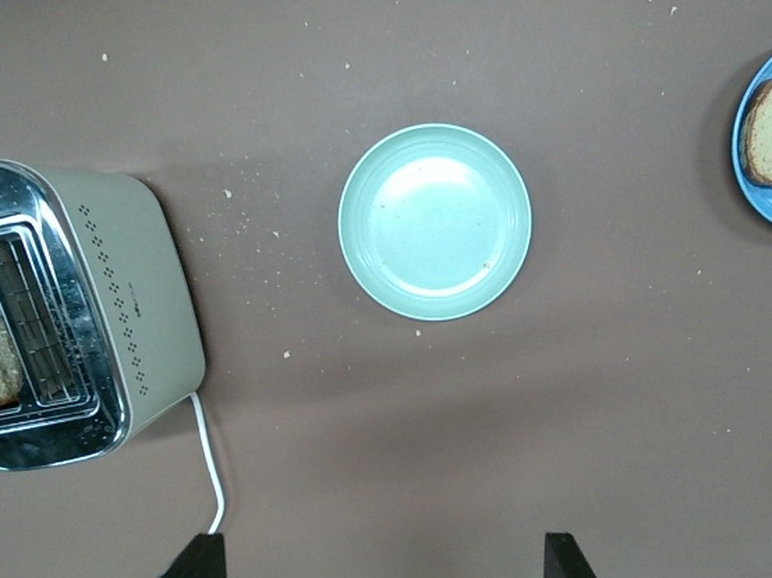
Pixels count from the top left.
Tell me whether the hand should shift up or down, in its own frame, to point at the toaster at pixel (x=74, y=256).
up
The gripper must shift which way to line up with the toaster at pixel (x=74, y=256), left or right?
left
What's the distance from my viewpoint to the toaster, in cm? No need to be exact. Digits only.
42
